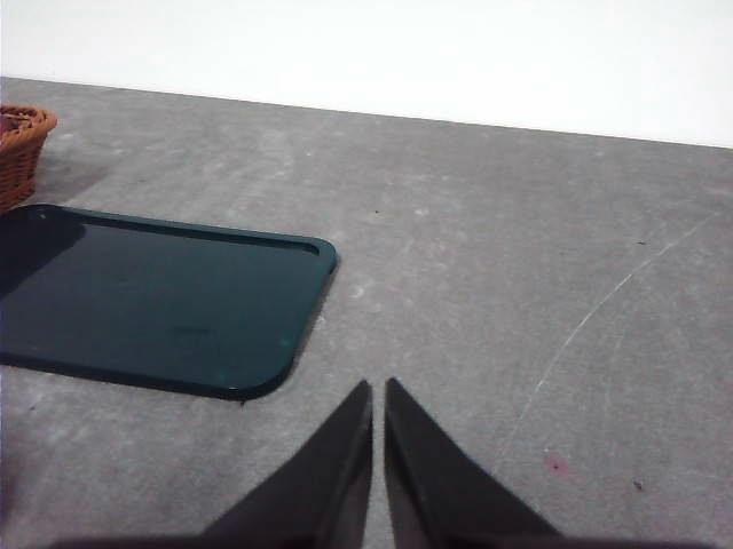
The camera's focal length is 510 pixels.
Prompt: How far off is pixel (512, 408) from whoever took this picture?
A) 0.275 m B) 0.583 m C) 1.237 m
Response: A) 0.275 m

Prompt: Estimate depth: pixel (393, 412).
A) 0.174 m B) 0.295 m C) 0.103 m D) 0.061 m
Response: C) 0.103 m

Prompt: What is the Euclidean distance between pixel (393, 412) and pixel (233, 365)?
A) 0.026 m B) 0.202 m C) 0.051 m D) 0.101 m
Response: B) 0.202 m

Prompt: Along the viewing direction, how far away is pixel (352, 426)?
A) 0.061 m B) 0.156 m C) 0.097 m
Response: C) 0.097 m

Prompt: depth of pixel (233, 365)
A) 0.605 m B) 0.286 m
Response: B) 0.286 m

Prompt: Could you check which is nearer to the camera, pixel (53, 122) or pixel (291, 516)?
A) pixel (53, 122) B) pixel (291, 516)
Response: B) pixel (291, 516)

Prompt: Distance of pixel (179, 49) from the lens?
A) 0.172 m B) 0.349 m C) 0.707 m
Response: C) 0.707 m

